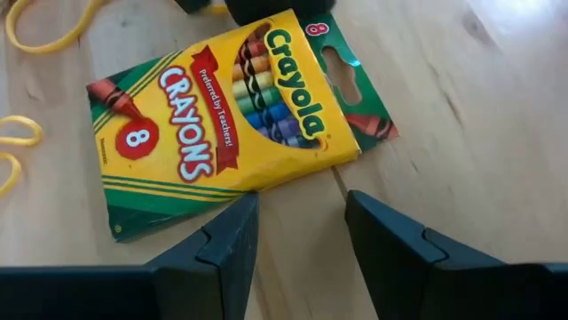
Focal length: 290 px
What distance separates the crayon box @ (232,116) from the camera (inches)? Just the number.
4.0
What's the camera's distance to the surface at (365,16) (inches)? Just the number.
4.5
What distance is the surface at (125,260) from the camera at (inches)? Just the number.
4.0
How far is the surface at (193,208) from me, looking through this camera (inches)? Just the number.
3.8
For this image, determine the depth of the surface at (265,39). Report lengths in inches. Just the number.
4.2
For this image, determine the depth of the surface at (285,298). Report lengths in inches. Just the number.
3.6
